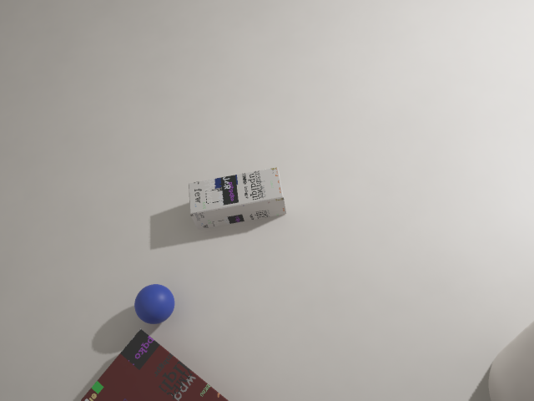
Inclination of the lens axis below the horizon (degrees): 58
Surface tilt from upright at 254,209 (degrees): 0
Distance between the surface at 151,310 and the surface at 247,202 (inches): 4.8
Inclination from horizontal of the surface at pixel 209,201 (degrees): 0
